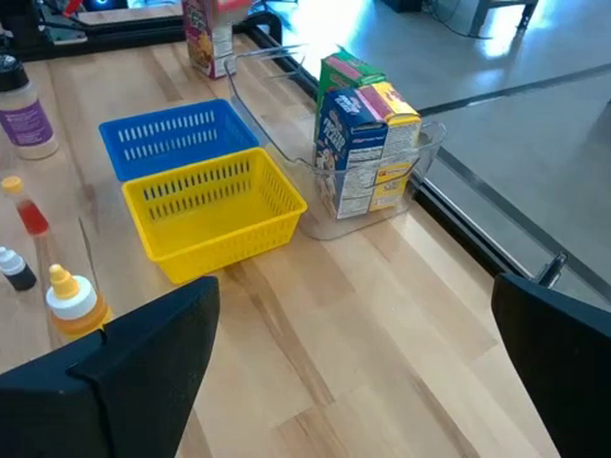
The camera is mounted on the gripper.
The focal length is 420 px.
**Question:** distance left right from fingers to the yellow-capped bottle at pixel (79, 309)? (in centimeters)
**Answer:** left 17.4 cm

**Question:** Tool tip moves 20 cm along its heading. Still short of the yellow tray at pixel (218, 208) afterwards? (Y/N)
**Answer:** Y

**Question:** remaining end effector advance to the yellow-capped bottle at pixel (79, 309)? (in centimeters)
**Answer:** 13.9 cm

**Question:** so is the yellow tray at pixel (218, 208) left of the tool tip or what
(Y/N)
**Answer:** Y

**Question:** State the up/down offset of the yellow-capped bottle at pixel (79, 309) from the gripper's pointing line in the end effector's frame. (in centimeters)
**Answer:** down 9.0 cm

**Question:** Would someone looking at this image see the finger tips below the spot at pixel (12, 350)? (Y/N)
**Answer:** N

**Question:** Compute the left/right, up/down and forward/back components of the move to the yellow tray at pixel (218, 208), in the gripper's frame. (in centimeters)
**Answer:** left 13.3 cm; down 8.7 cm; forward 35.0 cm

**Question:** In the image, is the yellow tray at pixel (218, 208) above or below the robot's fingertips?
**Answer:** above

